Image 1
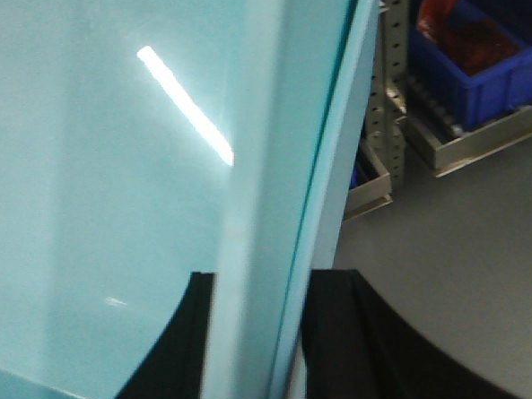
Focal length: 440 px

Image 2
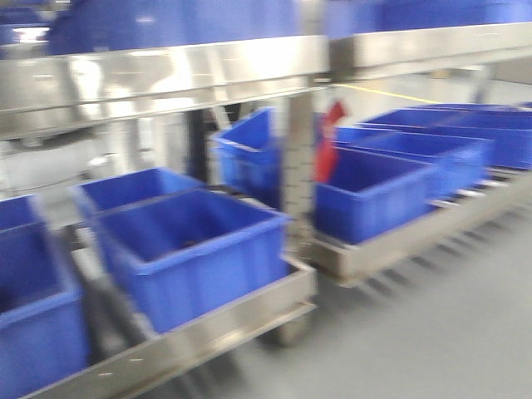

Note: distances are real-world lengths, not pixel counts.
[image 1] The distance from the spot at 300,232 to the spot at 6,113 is 17.5 centimeters.
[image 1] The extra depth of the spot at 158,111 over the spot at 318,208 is 9.2 centimeters.
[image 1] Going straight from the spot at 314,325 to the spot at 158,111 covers 13.8 centimeters.
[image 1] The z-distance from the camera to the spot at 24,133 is 21.3 centimeters.
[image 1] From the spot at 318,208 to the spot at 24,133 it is 16.8 centimeters.
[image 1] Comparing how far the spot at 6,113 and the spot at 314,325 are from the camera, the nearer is the spot at 314,325.
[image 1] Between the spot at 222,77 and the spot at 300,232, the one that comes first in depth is the spot at 300,232.
